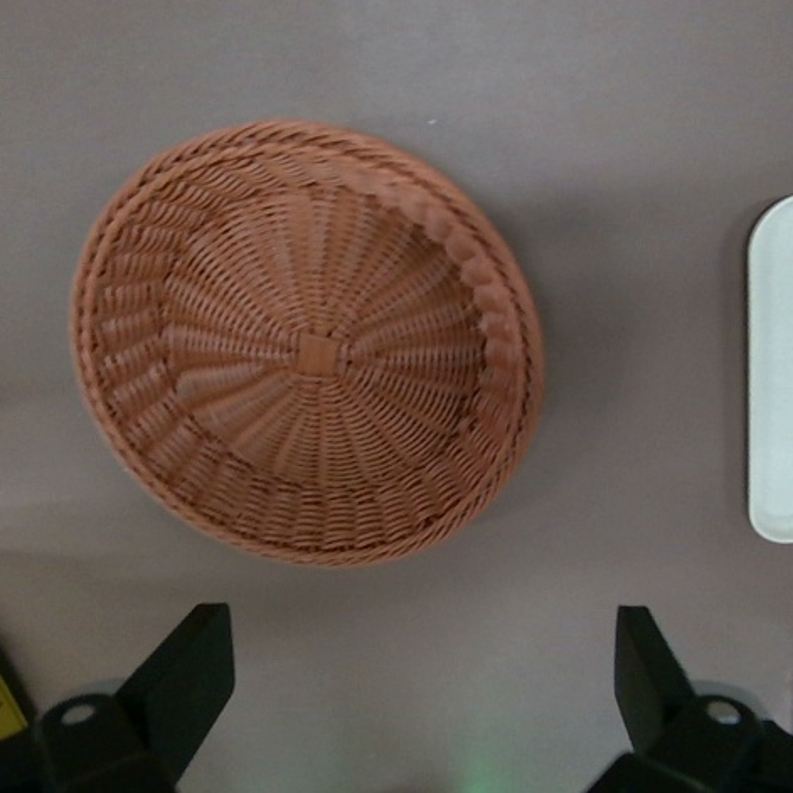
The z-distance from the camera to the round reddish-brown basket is 44 cm.
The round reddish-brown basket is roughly 29 cm across.
